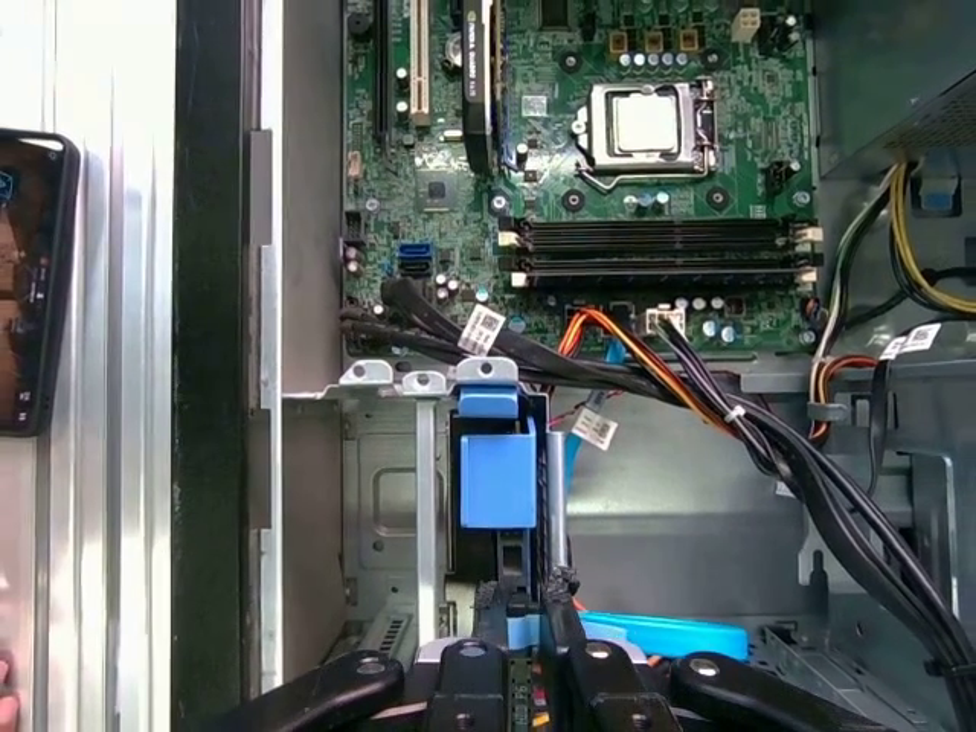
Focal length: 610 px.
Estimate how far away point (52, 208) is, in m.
0.32
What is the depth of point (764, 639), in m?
0.31
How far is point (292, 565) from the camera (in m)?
0.23
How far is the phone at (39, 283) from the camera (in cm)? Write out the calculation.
Actual span ≈ 16.4 cm
Opposite edges: (39, 133), (39, 433)
Span in pixels = 433 − 133 = 300 px
Distance from the camera = focal length × actual span ÷ span in pixels = 610 × 16.4 ÷ 300 = 33.3 cm
